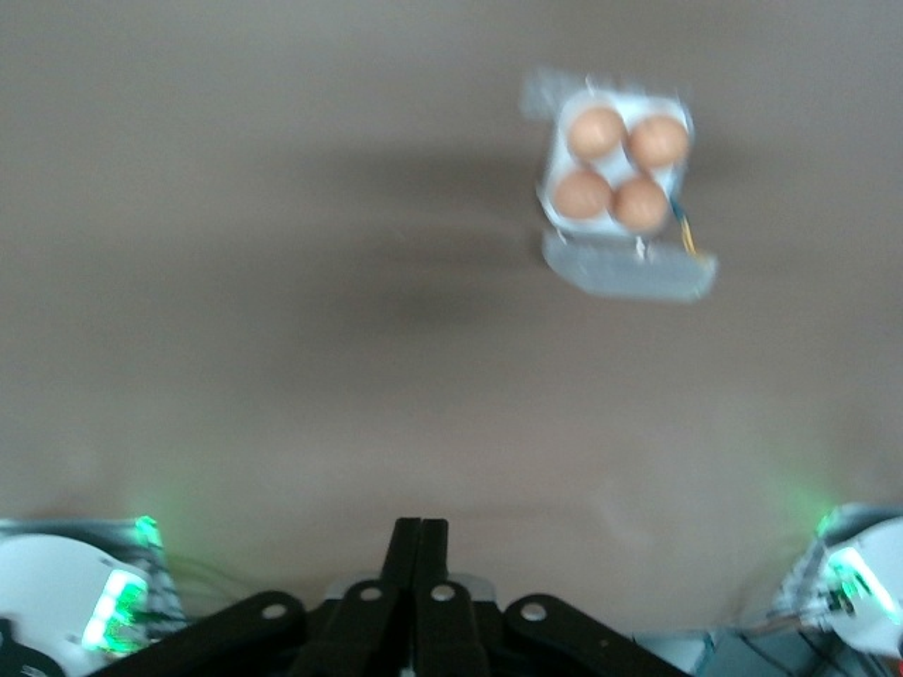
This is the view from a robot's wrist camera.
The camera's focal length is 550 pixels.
The orange-brown egg at (582,196) sits 0.405 m from the camera.
To fit around the orange-brown egg at (582,196), the fingers should spread 0.043 m.
